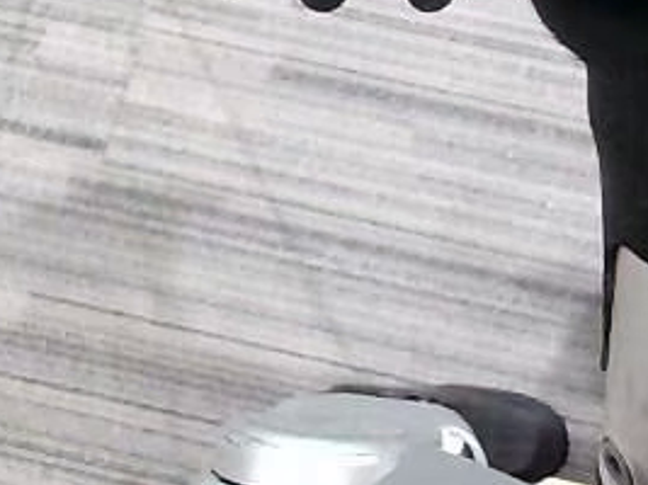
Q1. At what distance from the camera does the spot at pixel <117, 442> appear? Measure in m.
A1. about 0.559 m

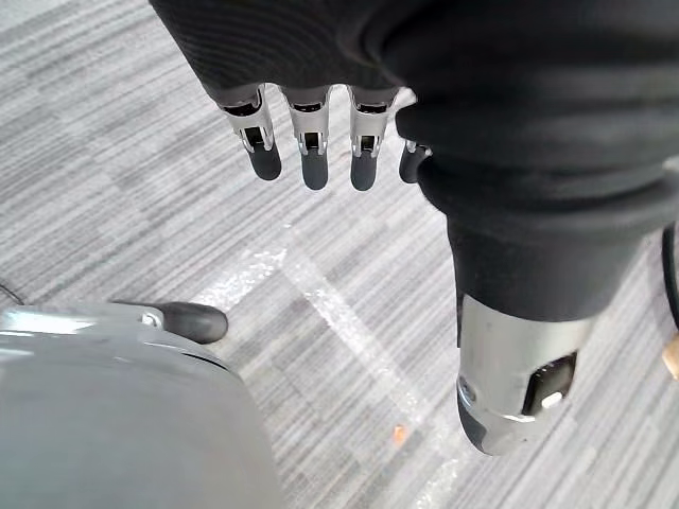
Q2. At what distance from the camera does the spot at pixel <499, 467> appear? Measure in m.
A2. about 0.703 m

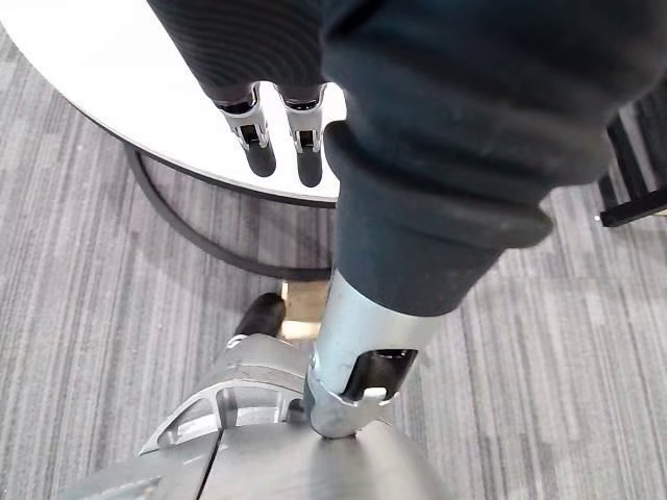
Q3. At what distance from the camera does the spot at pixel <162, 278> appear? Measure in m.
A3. about 0.588 m

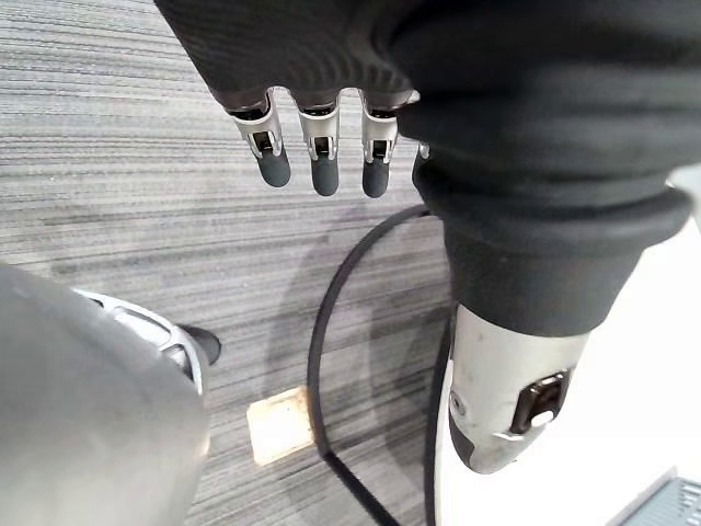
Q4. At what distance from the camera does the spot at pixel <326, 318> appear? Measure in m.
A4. about 0.596 m

